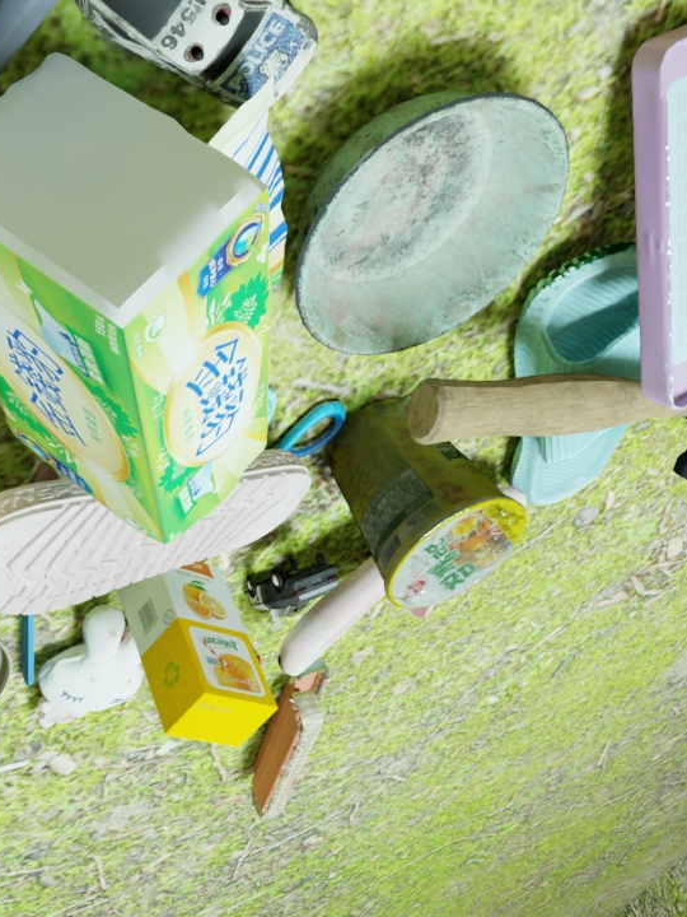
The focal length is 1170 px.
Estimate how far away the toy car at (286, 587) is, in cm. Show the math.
Edge pixels: (250, 603), (334, 565)
Real size ≈ 6.3 cm
Size in pixels = √((334 − 250)² + (603 − 565)²) = 92 px
Distance from the camera = focal length × real size ÷ size in pixels = 1170 × 6.3 ÷ 92 = 80.1 cm
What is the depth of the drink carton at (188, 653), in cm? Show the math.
Edge pixels: (170, 570), (231, 746)
Real size ≈ 11.5 cm
Size in pixels = √((231 − 170)² + (746 − 570)²) = 186 px
Distance from the camera = focal length × real size ÷ size in pixels = 1170 × 11.5 ÷ 186 = 72.3 cm
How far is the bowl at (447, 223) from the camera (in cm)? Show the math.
Edge pixels: (538, 102), (309, 332)
Real size ≈ 16.4 cm
Size in pixels = √((538 − 309)² + (332 − 102)²) = 325 px
Distance from the camera = focal length × real size ÷ size in pixels = 1170 × 16.4 ÷ 325 = 59.0 cm
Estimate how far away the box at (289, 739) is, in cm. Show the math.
Edge pixels: (322, 660), (260, 815)
Real size ≈ 14.6 cm
Size in pixels = √((322 − 260)² + (815 − 660)²) = 167 px
Distance from the camera = focal length × real size ÷ size in pixels = 1170 × 14.6 ÷ 167 = 102.3 cm
